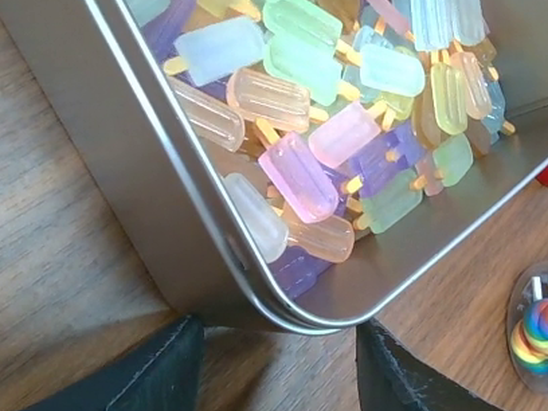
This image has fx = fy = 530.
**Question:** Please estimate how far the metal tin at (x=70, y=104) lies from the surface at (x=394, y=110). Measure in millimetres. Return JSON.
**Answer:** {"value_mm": 109}

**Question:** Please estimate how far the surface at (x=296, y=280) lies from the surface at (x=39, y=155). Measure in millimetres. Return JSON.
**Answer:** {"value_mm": 79}

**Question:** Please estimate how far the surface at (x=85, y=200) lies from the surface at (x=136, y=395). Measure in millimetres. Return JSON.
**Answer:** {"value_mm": 70}

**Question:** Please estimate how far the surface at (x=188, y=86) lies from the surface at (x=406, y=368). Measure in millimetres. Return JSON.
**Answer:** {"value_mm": 98}

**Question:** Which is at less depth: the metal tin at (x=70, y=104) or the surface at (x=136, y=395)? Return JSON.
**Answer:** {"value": "surface at (x=136, y=395)"}

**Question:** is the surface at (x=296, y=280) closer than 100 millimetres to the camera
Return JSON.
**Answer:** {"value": false}

